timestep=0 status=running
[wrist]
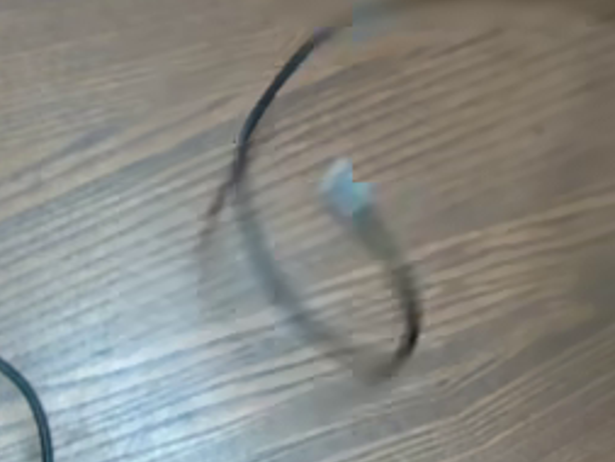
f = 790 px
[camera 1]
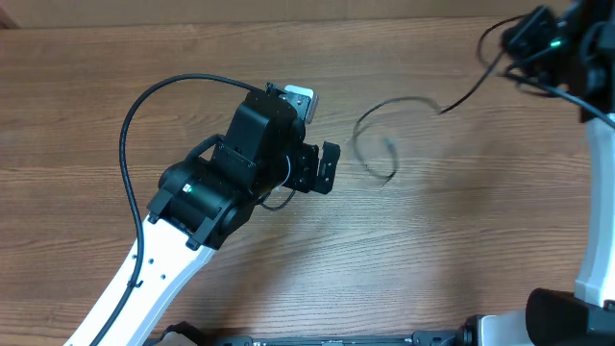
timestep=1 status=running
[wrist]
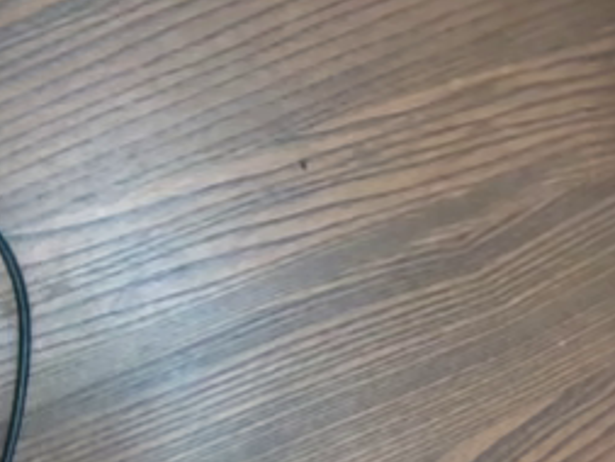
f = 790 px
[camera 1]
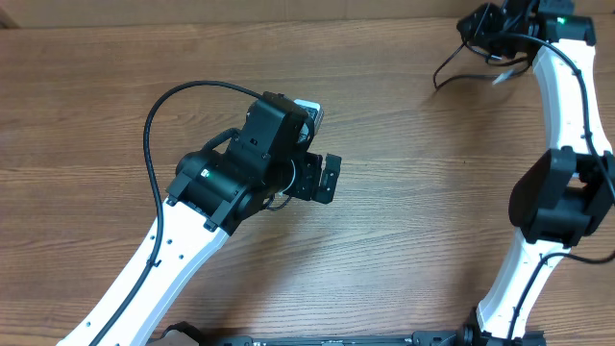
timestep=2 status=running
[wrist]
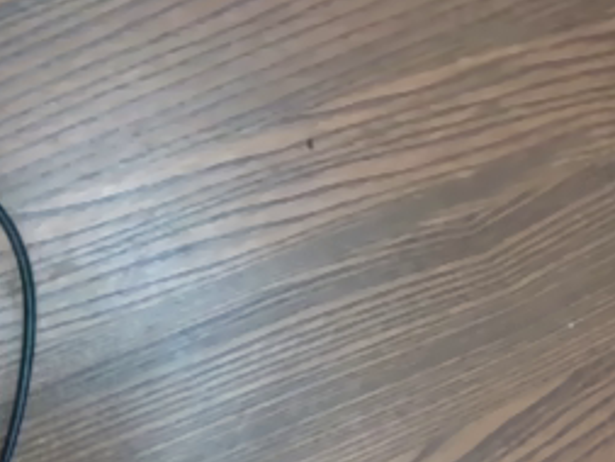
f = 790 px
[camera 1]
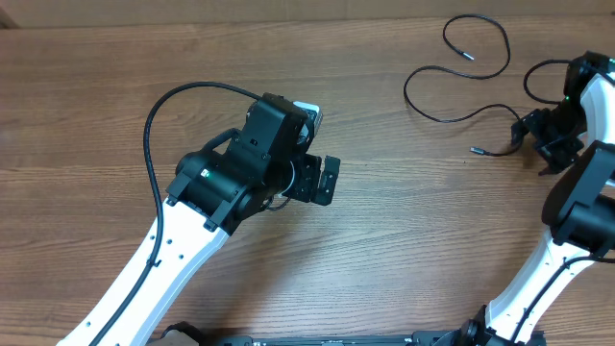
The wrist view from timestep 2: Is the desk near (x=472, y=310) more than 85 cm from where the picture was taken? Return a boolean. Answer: False
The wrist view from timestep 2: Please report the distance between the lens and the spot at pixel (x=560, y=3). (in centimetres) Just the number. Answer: 42.5
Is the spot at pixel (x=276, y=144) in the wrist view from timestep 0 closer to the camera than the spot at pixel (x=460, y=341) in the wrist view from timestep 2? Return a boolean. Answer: False
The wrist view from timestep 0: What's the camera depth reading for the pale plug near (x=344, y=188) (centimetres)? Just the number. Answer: 45.2
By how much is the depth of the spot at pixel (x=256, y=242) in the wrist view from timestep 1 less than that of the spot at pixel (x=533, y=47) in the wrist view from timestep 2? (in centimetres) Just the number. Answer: 5.5
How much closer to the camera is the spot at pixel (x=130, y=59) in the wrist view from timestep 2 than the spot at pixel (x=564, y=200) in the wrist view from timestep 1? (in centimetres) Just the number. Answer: 5.4
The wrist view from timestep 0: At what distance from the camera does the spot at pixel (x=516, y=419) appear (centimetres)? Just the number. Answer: 42.6
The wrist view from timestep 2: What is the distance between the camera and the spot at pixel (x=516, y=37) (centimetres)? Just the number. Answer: 41.4
